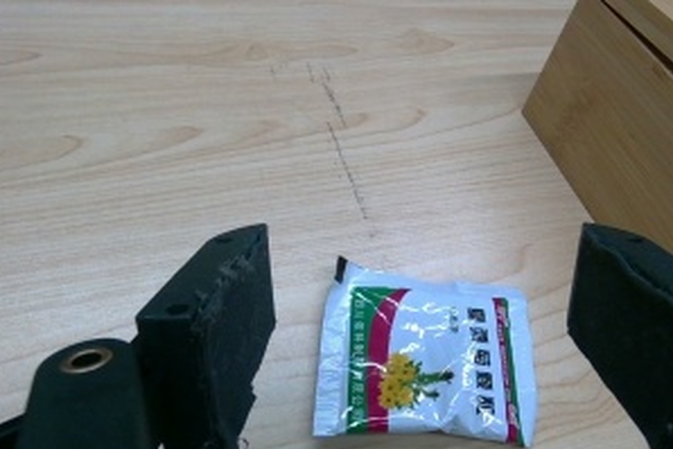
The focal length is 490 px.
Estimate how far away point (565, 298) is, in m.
0.22
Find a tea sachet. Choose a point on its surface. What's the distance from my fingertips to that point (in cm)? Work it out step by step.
Where the fingertips would meet: pixel (412, 249), depth ≈ 10.8 cm
Tea sachet: pixel (421, 364), depth ≈ 17.6 cm
Forward = object depth - fingertip depth = 17.6 - 10.8 = 6.8 cm
Right of the fingertips ≈ 0.6 cm
Down from the fingertips ≈ 3.8 cm
Total distance = sqrt(forward^2 + right^2 + down^2) = sqrt(6.8^2 + 0.6^2 + 3.8^2) = 7.8 cm
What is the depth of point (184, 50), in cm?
25.9
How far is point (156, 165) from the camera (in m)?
0.21
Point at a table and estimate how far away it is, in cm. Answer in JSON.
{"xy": [138, 136], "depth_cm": 22.1}
